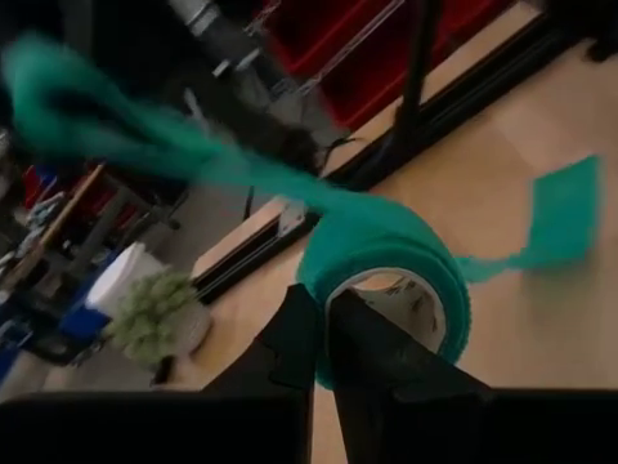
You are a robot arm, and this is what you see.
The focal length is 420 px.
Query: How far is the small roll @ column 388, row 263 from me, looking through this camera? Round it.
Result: 0.10 m
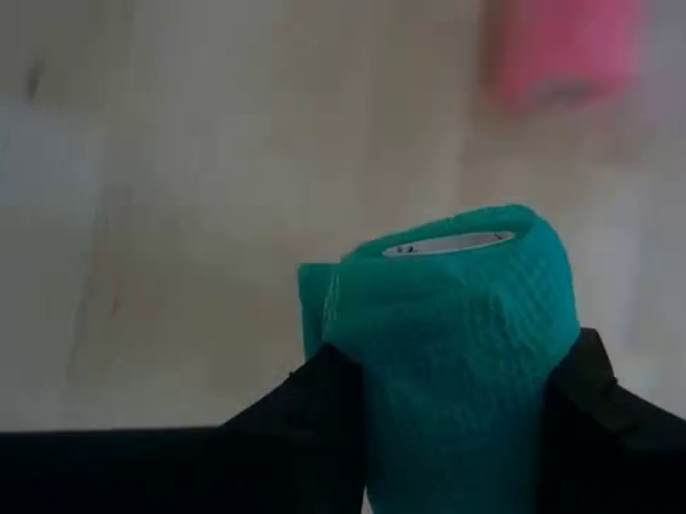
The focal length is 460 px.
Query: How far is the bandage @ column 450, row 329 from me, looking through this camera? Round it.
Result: 0.07 m
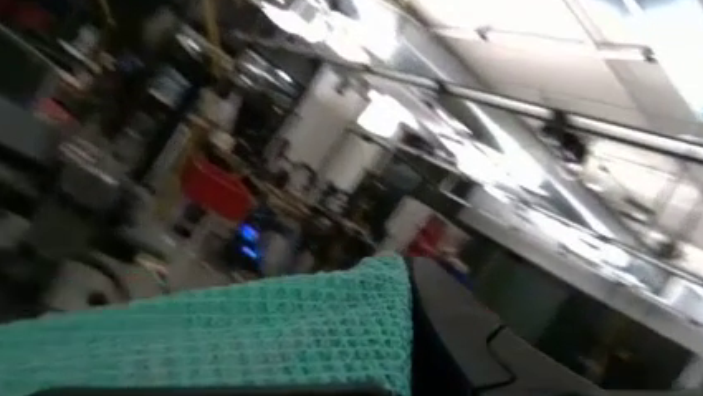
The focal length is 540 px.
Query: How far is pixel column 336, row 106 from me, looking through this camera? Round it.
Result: 5.71 m
